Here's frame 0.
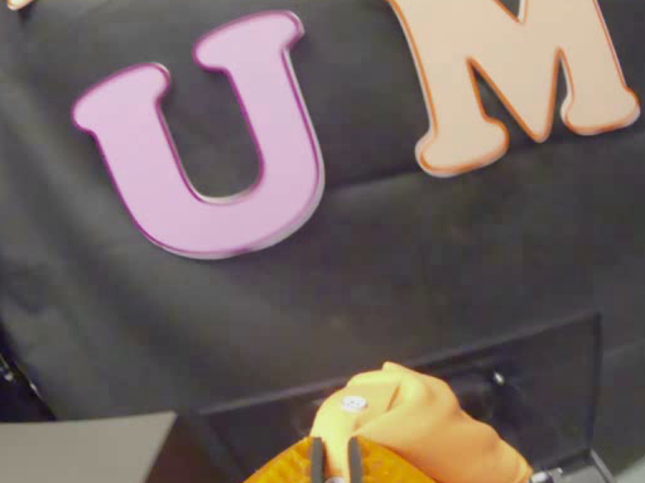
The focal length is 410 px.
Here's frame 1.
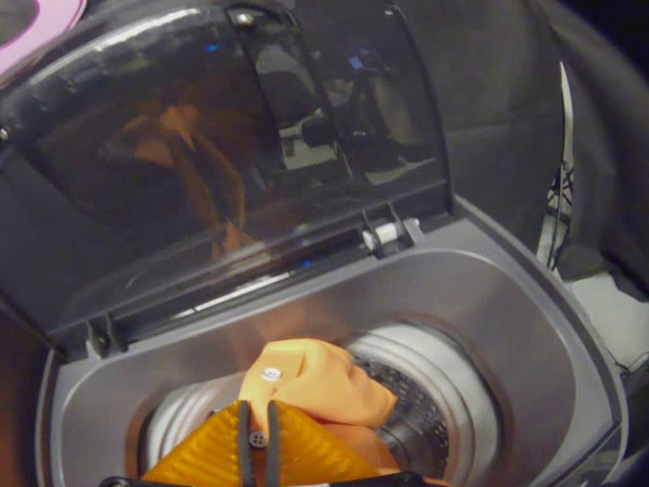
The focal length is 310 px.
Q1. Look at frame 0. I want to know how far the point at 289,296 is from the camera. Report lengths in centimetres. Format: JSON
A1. {"estimate_cm": 49.7}

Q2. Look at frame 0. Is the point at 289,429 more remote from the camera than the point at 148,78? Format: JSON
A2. {"estimate": false}

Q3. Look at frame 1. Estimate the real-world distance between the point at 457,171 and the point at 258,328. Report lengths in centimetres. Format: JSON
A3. {"estimate_cm": 44.9}

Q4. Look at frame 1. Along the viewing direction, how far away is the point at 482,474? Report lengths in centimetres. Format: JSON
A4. {"estimate_cm": 12.7}

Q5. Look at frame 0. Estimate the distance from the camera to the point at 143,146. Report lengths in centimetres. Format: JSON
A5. {"estimate_cm": 44.6}

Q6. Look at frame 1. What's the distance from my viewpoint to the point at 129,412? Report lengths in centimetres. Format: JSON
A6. {"estimate_cm": 15.8}

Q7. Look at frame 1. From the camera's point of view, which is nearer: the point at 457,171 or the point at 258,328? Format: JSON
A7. {"estimate": "point at 258,328"}

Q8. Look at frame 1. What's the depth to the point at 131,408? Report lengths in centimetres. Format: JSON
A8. {"estimate_cm": 16.0}

